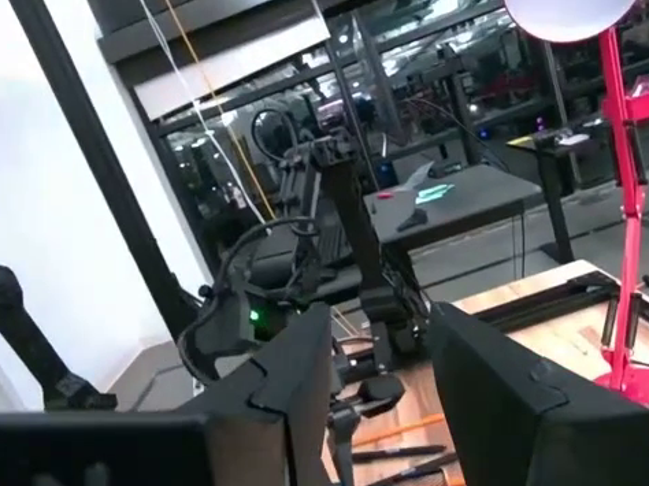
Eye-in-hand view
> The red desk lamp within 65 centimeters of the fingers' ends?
Yep
